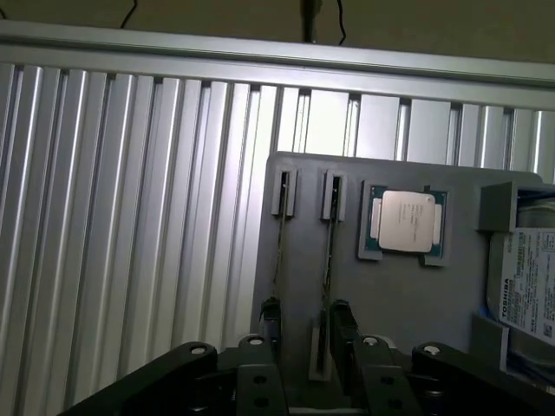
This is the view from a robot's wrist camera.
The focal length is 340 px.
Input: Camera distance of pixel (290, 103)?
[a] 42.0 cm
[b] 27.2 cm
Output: [b]
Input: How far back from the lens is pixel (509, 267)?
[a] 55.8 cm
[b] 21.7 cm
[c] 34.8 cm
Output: [b]
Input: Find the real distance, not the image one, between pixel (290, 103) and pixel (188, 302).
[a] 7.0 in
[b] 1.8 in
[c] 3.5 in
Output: [a]
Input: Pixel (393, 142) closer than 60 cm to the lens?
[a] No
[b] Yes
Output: [b]
